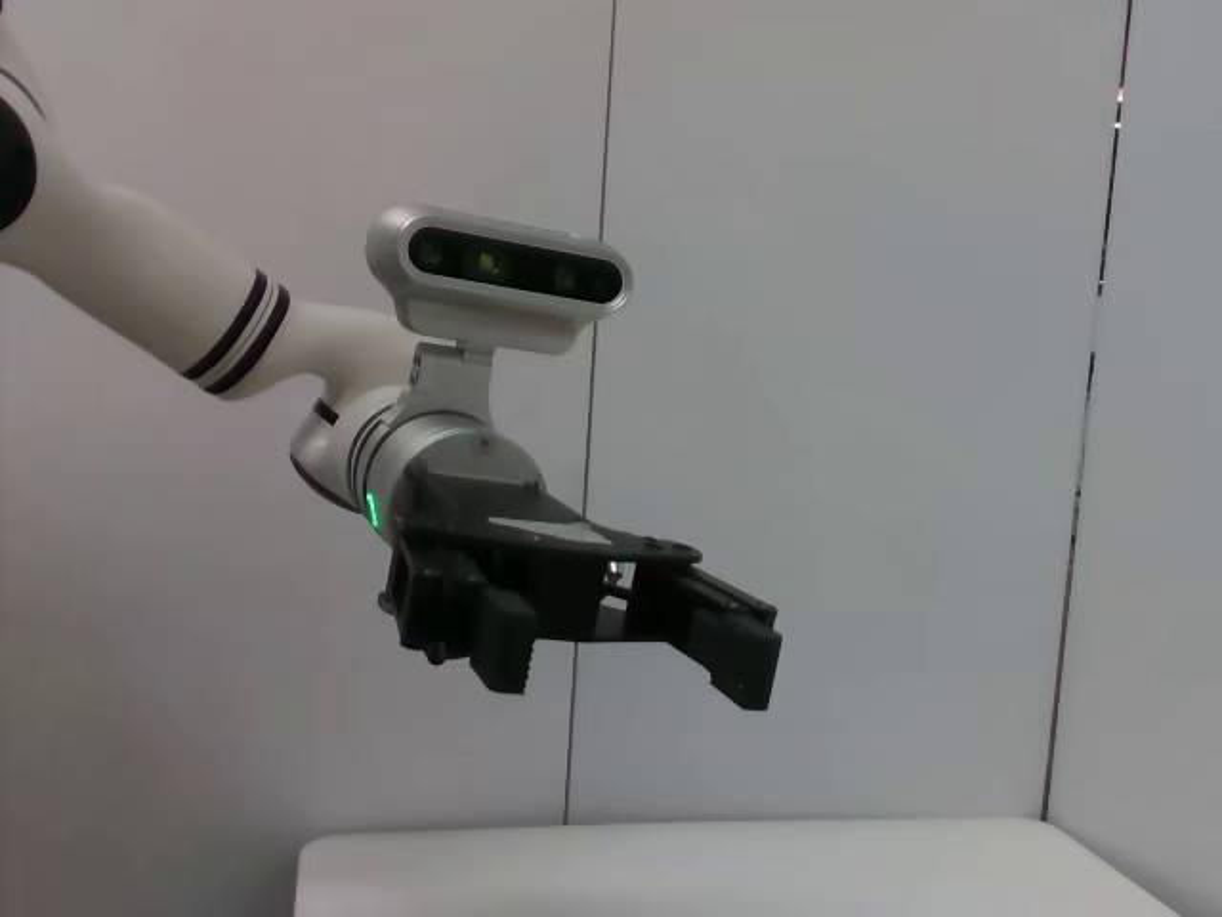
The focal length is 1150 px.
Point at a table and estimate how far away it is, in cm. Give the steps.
Location: (724, 870)
Edges: (298, 867), (1112, 867)
Span in the image = 1112 - 298 = 814 px
Real span: about 65.4 cm
Depth = focal length * real span / span in the image = 1150 * 65.4 / 814 = 92.4 cm
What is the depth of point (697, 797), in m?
1.005
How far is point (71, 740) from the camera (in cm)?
88.4
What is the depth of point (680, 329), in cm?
94.7
